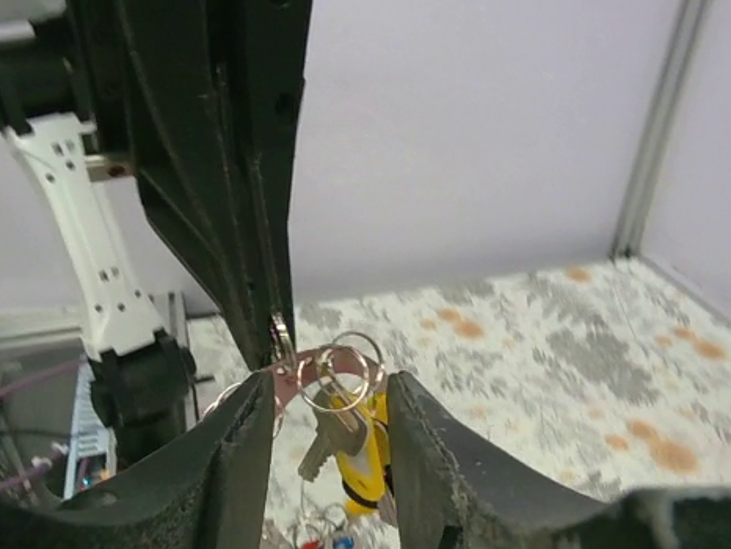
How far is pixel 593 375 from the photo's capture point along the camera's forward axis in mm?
742

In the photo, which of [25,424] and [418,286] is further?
[418,286]

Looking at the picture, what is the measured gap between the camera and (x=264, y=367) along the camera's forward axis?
0.197 meters

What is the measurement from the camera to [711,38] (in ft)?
2.814

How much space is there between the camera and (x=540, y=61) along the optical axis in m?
0.851

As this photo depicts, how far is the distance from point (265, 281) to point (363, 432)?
0.056m

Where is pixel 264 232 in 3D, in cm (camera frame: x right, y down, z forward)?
(-3.1, -1.3, 18.9)

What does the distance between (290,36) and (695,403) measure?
696 mm

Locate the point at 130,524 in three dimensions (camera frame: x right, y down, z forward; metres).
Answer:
(-0.018, 0.019, 0.045)

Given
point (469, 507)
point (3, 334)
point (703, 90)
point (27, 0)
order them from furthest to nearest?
point (703, 90) > point (3, 334) > point (27, 0) > point (469, 507)

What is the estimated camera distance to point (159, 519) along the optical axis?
0.058 metres

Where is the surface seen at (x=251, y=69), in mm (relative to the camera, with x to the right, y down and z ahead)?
(-32, -57, 171)

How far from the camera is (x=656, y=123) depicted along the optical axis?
0.934 m

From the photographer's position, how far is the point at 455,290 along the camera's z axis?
2.931 feet

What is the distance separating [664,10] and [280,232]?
87.3 cm

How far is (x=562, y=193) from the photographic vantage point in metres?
0.975

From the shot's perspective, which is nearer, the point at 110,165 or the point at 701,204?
the point at 110,165

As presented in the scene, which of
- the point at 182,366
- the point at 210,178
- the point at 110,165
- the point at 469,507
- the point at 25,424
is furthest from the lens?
the point at 25,424

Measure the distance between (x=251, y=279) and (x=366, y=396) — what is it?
0.050 m

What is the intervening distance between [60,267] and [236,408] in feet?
2.566

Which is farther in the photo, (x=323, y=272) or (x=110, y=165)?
(x=323, y=272)

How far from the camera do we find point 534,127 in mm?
901

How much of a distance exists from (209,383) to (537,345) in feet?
1.345
